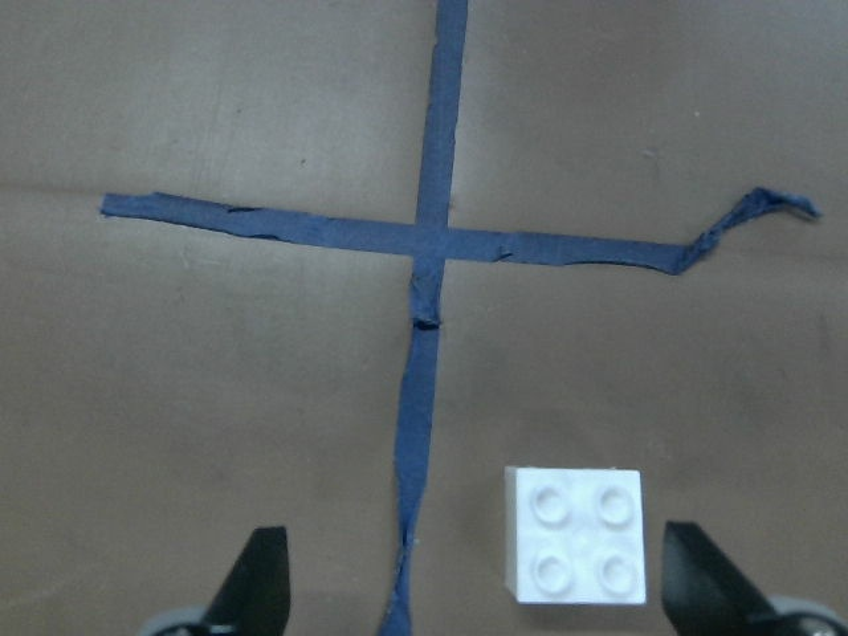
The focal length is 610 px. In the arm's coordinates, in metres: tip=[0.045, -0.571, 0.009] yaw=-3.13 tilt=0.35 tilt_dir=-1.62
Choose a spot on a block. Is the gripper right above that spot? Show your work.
Block: pixel (575, 543)
Where the gripper would land: (469, 538)
Gap right in the image ≈ 0.026 m
Gap up in the image ≈ 0.001 m
Image right, in the arm's axes = (cos(yaw), sin(yaw)) = (cos(-3.13), sin(-3.13)) = (-1.000, -0.012)
Image up, in the arm's axes = (-sin(yaw), cos(yaw)) = (0.012, -1.000)
Move = gap right × image right + gap up × image up = 0.026 × (-1.000, -0.012) + 0.001 × (0.012, -1.000) = (-0.026, -0.001) m
Goal = tip + move = (0.045, -0.571) + (-0.026, -0.001) = (0.019, -0.572) m
Distance to move = √((-0.026)² + (-0.001)²) = 0.026 m
Lined up (within 0.02 m)? 0.026 ≥ 0.02, so no
